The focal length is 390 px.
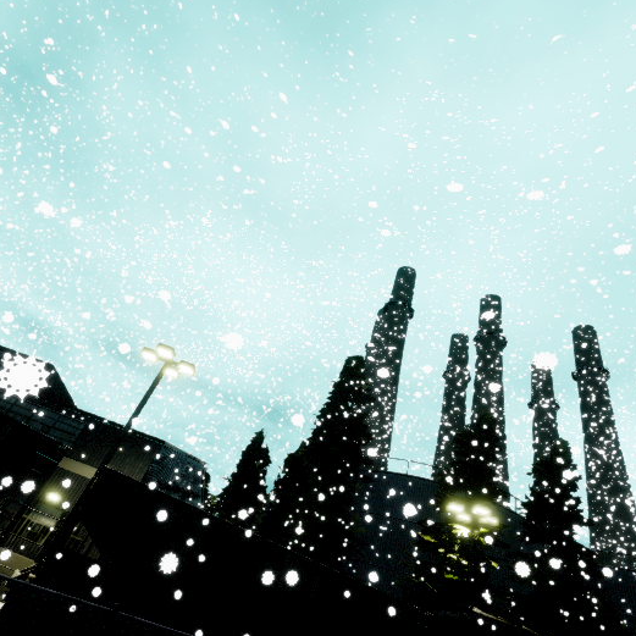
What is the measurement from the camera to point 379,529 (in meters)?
27.1

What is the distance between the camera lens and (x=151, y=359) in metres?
17.5

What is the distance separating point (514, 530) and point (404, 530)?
7.92 metres

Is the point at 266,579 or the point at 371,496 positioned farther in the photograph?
the point at 371,496

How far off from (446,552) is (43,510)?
19321 millimetres

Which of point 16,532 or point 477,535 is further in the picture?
point 477,535

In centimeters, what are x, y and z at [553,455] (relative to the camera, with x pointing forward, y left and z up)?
(2610, -1551, -914)

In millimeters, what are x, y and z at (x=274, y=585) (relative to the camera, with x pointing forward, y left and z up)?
(11662, 1324, -8017)

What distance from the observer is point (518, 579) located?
22.1m

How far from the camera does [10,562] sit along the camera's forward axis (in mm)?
15906

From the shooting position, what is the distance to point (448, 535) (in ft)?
70.5

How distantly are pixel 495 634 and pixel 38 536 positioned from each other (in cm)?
1867

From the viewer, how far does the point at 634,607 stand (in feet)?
96.7

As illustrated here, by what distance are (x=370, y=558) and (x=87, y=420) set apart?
1973cm

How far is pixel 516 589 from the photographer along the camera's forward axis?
1003 inches

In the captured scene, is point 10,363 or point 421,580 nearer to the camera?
point 10,363

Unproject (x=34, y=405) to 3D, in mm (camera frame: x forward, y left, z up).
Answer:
(19820, 14604, -4560)

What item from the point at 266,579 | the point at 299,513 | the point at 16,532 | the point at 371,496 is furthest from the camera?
the point at 371,496

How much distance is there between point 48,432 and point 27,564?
571 cm

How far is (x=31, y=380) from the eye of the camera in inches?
61.1

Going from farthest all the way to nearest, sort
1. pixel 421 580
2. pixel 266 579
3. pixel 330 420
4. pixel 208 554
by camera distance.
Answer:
pixel 330 420 > pixel 421 580 > pixel 208 554 > pixel 266 579

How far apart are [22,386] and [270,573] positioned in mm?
4073

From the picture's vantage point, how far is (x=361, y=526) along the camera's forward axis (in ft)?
91.0
